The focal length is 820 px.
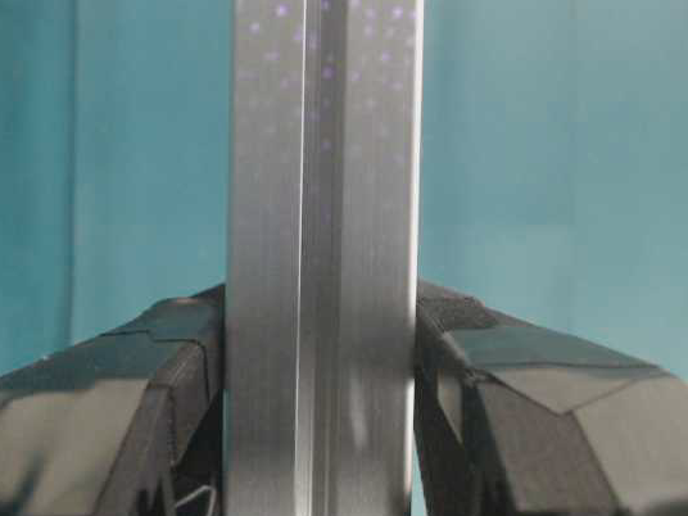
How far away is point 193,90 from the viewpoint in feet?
1.763

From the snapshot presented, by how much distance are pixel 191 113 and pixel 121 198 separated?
73mm

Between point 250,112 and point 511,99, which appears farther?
point 511,99

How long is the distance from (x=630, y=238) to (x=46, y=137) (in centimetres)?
39.2

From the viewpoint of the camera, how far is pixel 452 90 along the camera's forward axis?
0.546 m

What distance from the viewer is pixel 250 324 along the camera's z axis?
12.3 cm

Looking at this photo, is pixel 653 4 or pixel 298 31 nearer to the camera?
pixel 298 31

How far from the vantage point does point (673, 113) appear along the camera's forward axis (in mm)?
549

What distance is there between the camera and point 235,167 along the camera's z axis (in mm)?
121

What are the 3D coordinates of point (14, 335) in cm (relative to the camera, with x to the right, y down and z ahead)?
(-21.4, 5.1, 52.7)

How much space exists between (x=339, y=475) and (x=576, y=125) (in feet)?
1.525

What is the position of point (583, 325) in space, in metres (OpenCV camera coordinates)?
(0.159, 0.045, 0.545)

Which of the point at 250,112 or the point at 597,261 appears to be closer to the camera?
the point at 250,112

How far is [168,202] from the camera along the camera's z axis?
1.759 feet

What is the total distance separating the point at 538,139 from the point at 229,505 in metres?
0.462

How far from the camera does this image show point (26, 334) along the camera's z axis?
1.732 ft

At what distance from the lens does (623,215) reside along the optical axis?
54.7 cm
